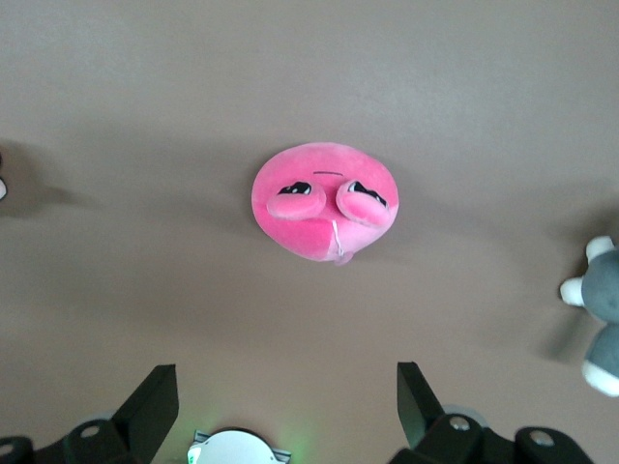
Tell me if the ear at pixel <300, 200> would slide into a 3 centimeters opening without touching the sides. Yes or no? No.
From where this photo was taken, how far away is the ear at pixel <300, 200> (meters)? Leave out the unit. 0.370
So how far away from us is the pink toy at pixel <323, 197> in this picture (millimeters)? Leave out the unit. 385
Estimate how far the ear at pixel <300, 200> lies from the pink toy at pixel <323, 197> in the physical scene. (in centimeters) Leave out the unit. 2.8
